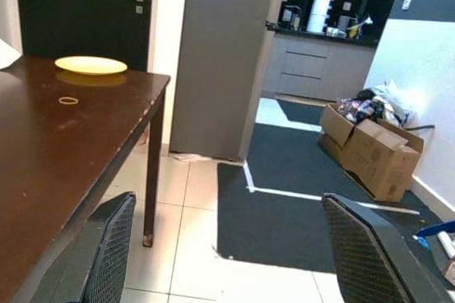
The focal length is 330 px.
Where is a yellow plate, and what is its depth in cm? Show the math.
Pixel: (86, 65)
Opposite edges: (56, 65), (126, 65)
Size in the image = 126 - 56 = 70 px
Real size: about 19.6 cm
Distance = focal length * real size / size in the image = 330 * 19.6 / 70 = 92.4 cm
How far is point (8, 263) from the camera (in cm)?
26.1
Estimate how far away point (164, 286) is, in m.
1.094
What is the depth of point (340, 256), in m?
0.097
